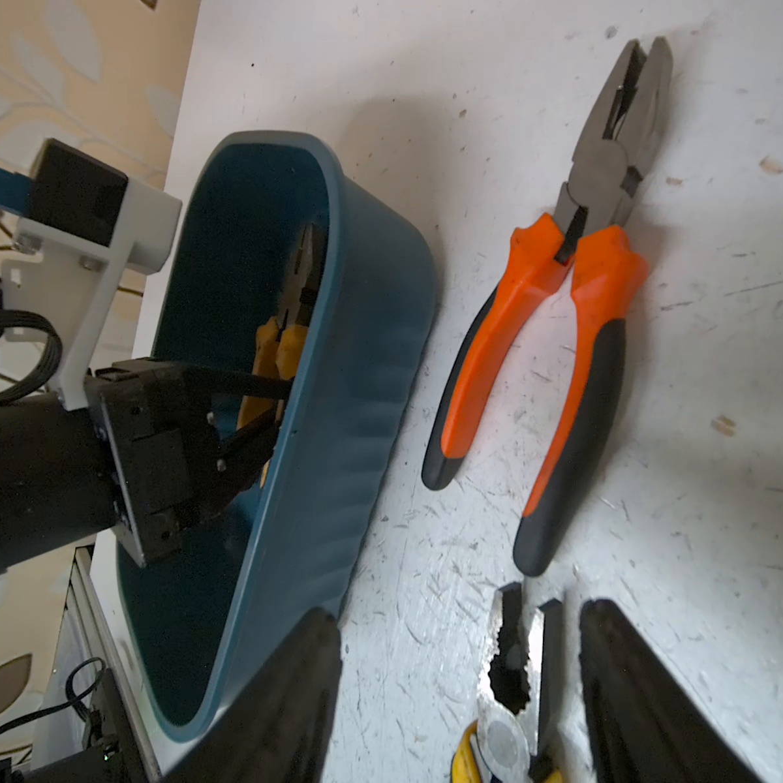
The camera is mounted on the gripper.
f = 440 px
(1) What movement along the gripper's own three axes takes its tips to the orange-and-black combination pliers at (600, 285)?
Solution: I'd say 1.7 inches right, 2.1 inches up and 2.7 inches forward.
